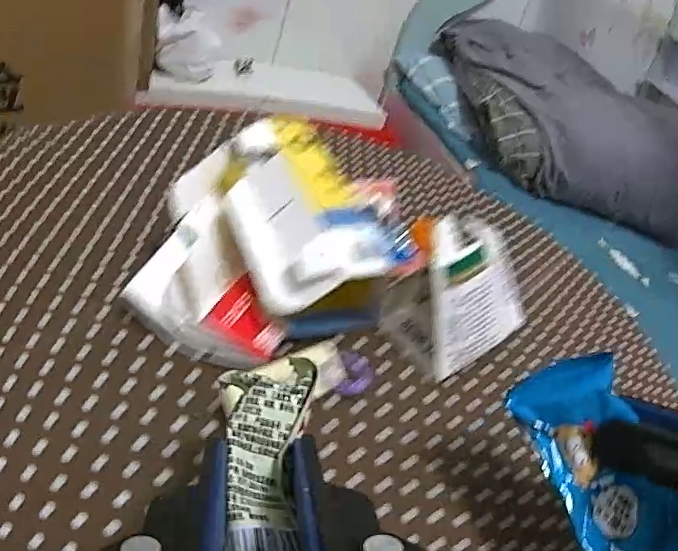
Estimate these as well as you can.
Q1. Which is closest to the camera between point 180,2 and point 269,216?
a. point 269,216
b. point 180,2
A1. a

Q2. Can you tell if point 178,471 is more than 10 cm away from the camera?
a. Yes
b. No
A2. a

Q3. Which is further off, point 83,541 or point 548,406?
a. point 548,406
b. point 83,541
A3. a

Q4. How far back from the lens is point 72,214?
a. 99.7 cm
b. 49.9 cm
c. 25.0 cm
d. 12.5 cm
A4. c

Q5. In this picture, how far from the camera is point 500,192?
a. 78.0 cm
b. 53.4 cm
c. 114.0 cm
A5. c

